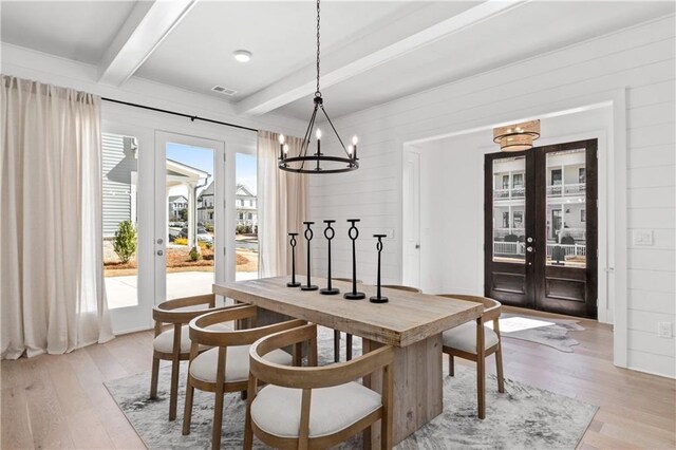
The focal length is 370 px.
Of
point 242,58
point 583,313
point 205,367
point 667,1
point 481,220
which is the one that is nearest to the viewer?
point 205,367

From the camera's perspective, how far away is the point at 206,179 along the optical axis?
15.3ft

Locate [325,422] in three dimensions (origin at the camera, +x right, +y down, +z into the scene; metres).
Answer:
(-0.05, 0.77, 1.47)

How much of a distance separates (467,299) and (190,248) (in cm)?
324

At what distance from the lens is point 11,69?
3326mm

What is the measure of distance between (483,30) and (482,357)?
2.54 meters

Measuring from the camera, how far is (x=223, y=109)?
480 centimetres

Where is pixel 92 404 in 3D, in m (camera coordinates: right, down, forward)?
(-1.62, 1.18, 2.47)

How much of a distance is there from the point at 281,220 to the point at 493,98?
9.88ft

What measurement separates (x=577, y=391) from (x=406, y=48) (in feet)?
9.53

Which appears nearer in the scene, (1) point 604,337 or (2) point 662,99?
(2) point 662,99

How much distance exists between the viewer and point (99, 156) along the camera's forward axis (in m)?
3.76

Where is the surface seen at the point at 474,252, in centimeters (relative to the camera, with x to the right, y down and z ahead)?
(210, 43, 576)

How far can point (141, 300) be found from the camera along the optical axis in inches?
163

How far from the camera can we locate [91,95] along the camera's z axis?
146 inches

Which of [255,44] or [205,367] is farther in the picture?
[255,44]

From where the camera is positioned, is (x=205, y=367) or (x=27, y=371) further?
(x=27, y=371)

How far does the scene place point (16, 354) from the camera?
10.7 feet

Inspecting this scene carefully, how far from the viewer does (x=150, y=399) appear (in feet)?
8.20

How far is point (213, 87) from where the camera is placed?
4.32 metres

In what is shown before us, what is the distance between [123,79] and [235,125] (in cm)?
142

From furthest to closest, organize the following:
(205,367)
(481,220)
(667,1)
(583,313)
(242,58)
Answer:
(481,220), (583,313), (242,58), (667,1), (205,367)

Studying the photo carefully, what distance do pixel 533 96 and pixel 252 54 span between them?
270 cm
